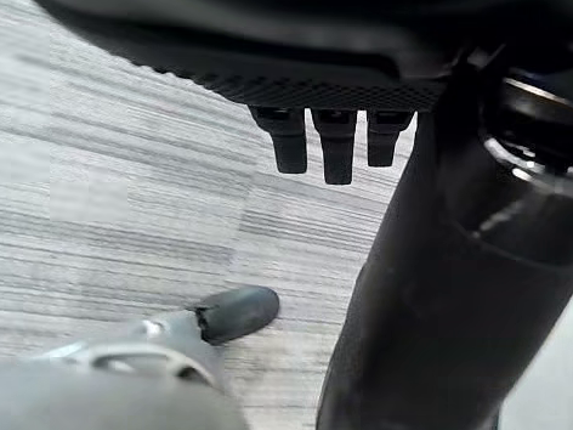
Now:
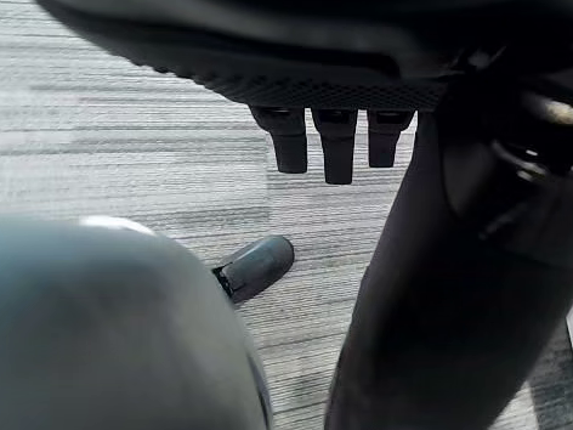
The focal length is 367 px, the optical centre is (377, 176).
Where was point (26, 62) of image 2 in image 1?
[21, 27]
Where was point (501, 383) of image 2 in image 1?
on the gripper
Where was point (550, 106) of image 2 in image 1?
moved
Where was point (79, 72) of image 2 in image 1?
[76, 54]
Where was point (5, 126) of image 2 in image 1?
out of view
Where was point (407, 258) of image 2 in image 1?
on the gripper
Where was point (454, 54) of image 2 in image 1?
on the gripper
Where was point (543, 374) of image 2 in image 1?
out of view
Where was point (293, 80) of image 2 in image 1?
on the gripper
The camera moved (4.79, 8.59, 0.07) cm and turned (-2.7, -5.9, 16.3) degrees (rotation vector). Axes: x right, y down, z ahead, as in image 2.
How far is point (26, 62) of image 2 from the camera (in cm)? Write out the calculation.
Match in image 1: (21, 27)
Lens distortion: small
With the camera's turn undone = (21, 27) rotated by (2.7, 5.9, -16.3) degrees = (57, 115)
Parallax in y = 115 − 62 = 53 px
Pixels from centre = 115 − 176 = -61 px
Depth = (focal length × move down − pixels from centre × move ahead) / parallax = (367 × 8.59 − (-61) × 0.07) / 53 = (3152.53 − (-4.27)) / 53 = 3156.8 / 53 = 59.6 cm
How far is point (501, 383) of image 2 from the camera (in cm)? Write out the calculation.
Match in image 1: it moves with the camera, so can't triangulate
Depth by eye ≈ 9.3 cm
